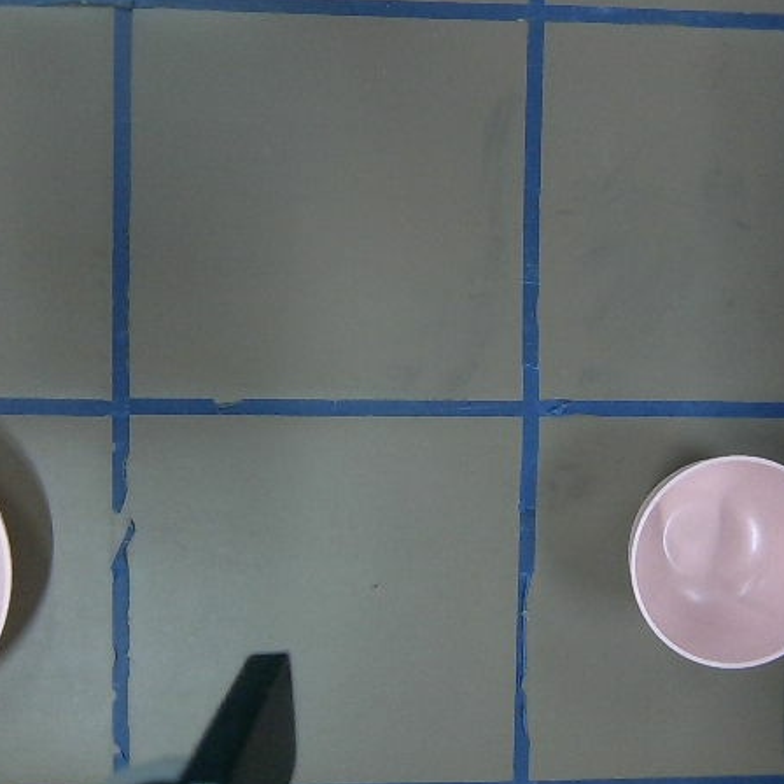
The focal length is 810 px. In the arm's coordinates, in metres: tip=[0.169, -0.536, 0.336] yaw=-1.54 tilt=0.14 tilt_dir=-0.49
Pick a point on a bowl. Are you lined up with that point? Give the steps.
Bowl: pixel (734, 539)
Going straight down, the gripper lands at: (461, 482)
Offset right in the image ≈ 0.168 m
Offset up in the image ≈ -0.040 m
Image right, in the arm's axes = (cos(yaw), sin(yaw)) = (cos(-1.54), sin(-1.54)) = (0.031, -1.000)
Image up, in the arm's axes = (-sin(yaw), cos(yaw)) = (1.000, 0.031)
Move = offset right · image right + offset up · image up = 0.168 · (0.031, -1.000) + (-0.040) · (1.000, 0.031) = (-0.035, -0.169) m
New position = tip + move = (0.169, -0.536) + (-0.035, -0.169) = (0.134, -0.705) m
Length of the move = √((-0.035)² + (-0.169)²) = 0.173 m
Lined up (within 0.02 m)? 0.173 ≥ 0.02, so no
